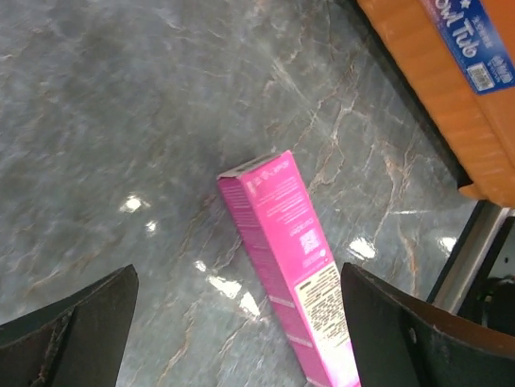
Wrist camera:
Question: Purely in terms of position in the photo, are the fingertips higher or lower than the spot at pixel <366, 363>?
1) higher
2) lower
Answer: 1)

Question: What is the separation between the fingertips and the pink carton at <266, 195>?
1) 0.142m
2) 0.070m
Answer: 2)

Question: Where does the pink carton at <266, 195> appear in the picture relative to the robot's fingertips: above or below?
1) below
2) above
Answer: 2)

